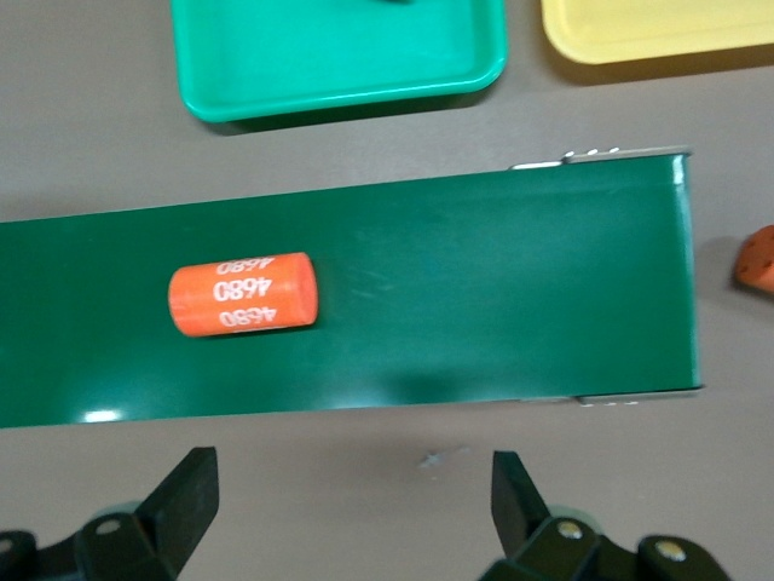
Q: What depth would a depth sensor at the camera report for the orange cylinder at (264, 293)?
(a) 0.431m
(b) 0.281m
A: (b)
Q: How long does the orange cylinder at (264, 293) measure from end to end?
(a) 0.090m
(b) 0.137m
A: (a)
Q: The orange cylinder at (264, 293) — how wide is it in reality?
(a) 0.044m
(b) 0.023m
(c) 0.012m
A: (a)
